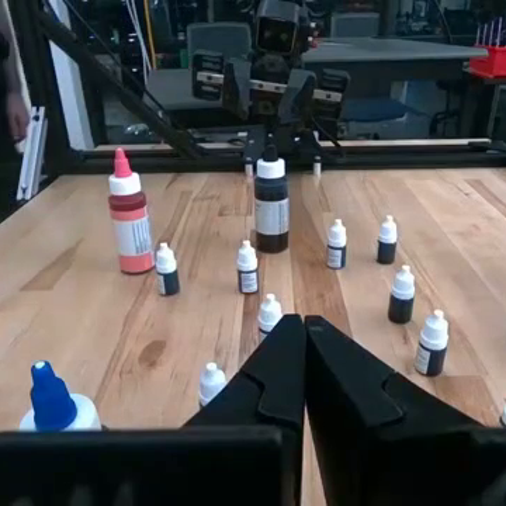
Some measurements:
Advancing 0.14 metres: do the gripper fingertips pass the tiny white-capped bottle at (248,262)? Reply YES or NO.
NO
keeping the gripper still, which horizontal direction in the frame should the tiny white-capped bottle at (248,262) go to line up with it?
right
If the tiny white-capped bottle at (248,262) stays put, which way does the small bottle at (435,332) go to reach it, right or left?
left
